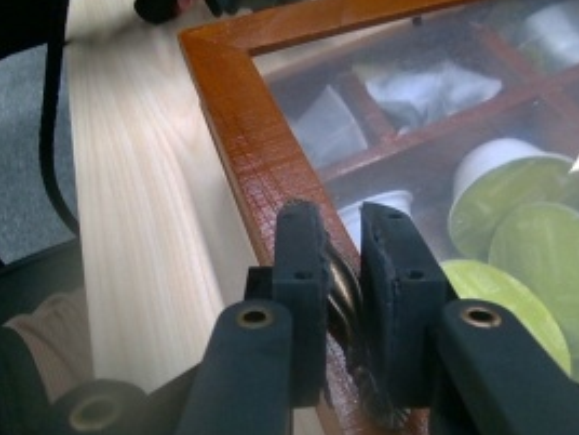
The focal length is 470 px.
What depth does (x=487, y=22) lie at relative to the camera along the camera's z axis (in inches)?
8.49

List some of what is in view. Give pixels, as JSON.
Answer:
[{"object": "green pods", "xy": [541, 247]}, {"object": "small metal knob", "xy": [342, 304]}]

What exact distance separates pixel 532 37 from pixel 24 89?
178.0 cm

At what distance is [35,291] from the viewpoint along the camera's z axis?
41.6 centimetres

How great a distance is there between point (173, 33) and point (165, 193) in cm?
15.0

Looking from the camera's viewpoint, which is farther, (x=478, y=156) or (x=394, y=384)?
(x=478, y=156)

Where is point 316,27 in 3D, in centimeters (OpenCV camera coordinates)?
(1.3, -8.8, 21.6)

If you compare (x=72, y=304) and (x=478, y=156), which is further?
(x=72, y=304)

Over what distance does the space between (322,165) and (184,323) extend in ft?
0.328

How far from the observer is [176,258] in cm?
23.8

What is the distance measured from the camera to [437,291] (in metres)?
0.078

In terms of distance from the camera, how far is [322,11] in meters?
0.221

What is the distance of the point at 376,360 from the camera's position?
8.8cm

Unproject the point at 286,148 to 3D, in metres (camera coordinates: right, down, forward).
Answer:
(-0.001, -0.026, 0.175)

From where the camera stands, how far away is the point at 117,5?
1.265 ft

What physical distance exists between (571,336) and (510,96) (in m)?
0.100

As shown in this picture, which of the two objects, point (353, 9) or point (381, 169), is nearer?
point (381, 169)

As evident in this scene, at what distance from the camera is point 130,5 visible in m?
0.382
